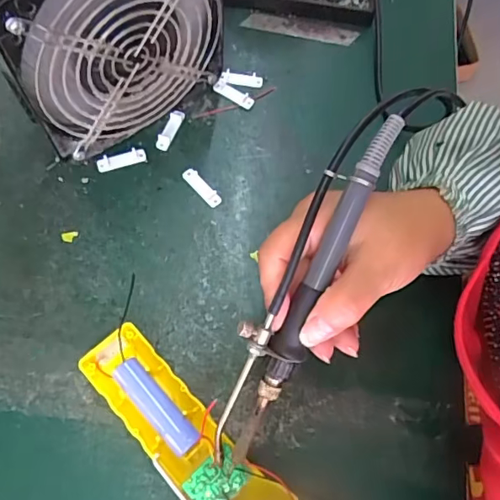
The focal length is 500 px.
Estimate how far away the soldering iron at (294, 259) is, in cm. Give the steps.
Opposite edges: (419, 87), (214, 458)
Physical span parallel to the image plane ~ 21.9 cm
Span in the image = sqrt((419 - 214)**2 + (458 - 87)**2) = 424 px
Distance = focal length * physical span / span in the image = 500 * 21.9 / 424 = 25.8 cm
